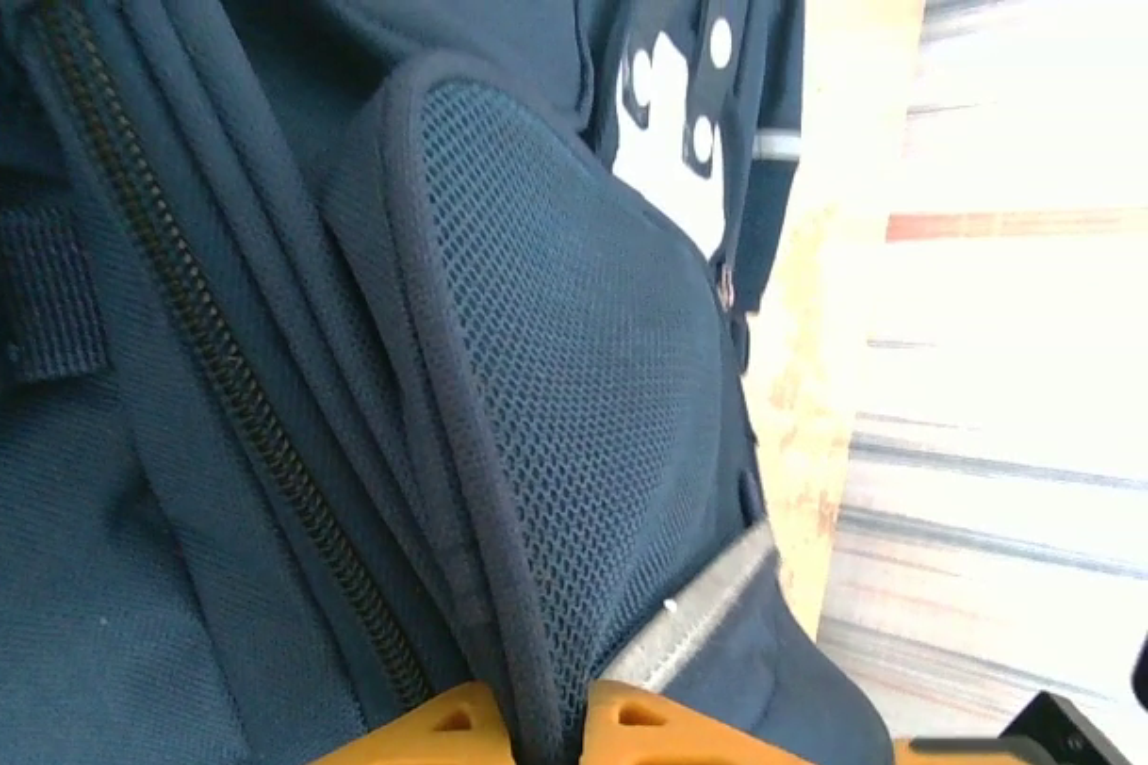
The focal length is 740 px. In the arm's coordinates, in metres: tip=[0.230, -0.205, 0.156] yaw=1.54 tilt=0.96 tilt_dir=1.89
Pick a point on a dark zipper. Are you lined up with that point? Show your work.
Dark zipper: pixel (106, 130)
Spot straight below the gripper: (73, 529)
Gap right in the picture ≈ -0.033 m, ignoring height (the point only appears right of the landing spot because of the viewpoint)
Gap up in the picture ≈ 0.069 m
Picture right, in the arm's axes = (cos(yaw), sin(yaw)) = (cos(1.54), sin(1.54)) = (0.031, 1.000)
Picture up, in the arm's axes = (-sin(yaw), cos(yaw)) = (-1.000, 0.031)
Move = gap right × picture right + gap up × picture up = -0.033 × (0.031, 1.000) + 0.069 × (-1.000, 0.031) = (-0.070, -0.031) m
Target = tip + move = (0.230, -0.205) + (-0.070, -0.031) = (0.160, -0.236) m
Distance to move = √((-0.070)² + (-0.031)²) = 0.077 m
Lined up (within 0.02 m)? 0.077 ≥ 0.02, so no
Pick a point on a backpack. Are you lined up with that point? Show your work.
Backpack: pixel (345, 349)
Spot straight below the gripper: (73, 529)
Gap right in the picture ≈ -0.016 m, ignoring height (the point only appears right of the landing spot because of the viewpoint)
Gap up in the picture ≈ 0.047 m
Picture right, in the arm's axes = (cos(yaw), sin(yaw)) = (cos(1.54), sin(1.54)) = (0.031, 1.000)
Picture up, in the arm's axes = (-sin(yaw), cos(yaw)) = (-1.000, 0.031)
Move = gap right × picture right + gap up × picture up = -0.016 × (0.031, 1.000) + 0.047 × (-1.000, 0.031) = (-0.047, -0.015) m
Target = tip + move = (0.230, -0.205) + (-0.047, -0.015) = (0.183, -0.220) m
Distance to move = √((-0.047)² + (-0.015)²) = 0.049 m
Lined up (within 0.02 m)? 0.049 ≥ 0.02, so no
